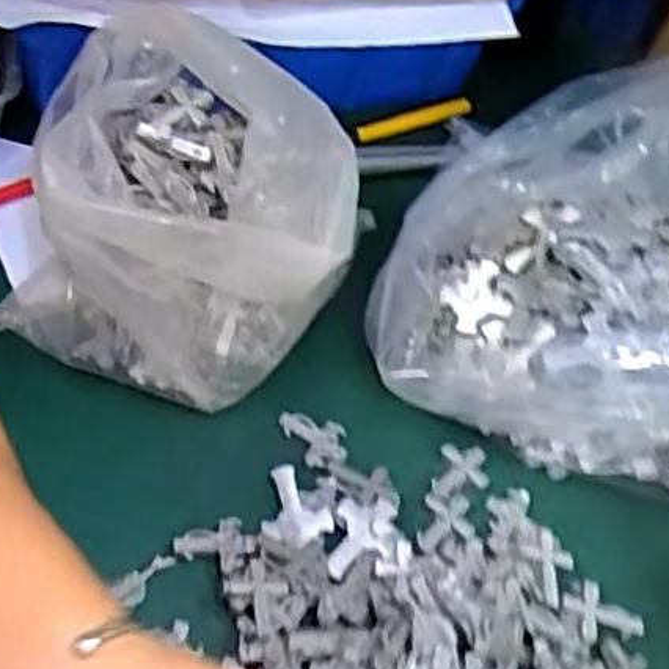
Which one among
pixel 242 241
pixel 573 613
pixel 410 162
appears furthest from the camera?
pixel 410 162

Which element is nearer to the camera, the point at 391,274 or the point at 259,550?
the point at 259,550

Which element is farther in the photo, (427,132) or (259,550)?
(427,132)

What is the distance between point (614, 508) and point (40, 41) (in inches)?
14.28

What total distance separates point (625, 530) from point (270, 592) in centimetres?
18.0

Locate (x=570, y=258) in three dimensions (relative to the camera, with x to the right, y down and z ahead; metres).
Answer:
(0.109, -0.037, 0.458)

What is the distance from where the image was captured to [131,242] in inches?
15.58

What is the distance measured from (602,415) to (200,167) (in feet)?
0.676

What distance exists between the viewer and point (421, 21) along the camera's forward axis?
51.3cm

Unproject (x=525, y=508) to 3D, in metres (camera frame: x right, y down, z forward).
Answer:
(0.086, 0.080, 0.455)

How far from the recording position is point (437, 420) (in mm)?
476

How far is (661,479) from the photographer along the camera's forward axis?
47.4cm

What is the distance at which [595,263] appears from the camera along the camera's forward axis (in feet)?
1.495

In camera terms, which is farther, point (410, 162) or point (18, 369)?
point (410, 162)

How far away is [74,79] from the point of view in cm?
44.5

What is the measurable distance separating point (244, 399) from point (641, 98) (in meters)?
0.237

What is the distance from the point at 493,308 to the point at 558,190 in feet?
0.212

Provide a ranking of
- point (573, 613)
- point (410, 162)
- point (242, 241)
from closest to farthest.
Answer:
point (242, 241)
point (573, 613)
point (410, 162)

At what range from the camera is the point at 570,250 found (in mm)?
460

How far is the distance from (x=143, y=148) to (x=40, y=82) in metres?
0.109

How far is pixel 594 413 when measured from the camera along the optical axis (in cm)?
41.9

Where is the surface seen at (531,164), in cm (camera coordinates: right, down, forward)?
(9.3, -8.3, 46.5)

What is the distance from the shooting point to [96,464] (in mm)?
424
